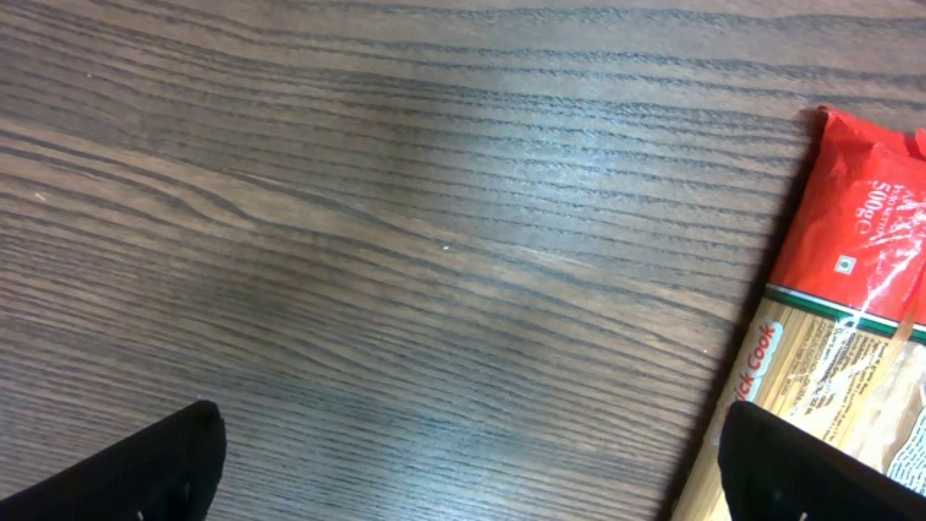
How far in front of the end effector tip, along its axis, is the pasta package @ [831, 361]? 6.2 cm
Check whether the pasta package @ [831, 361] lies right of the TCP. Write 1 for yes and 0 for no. 1
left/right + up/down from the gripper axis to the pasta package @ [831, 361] right by 13.0 cm; down by 3.1 cm
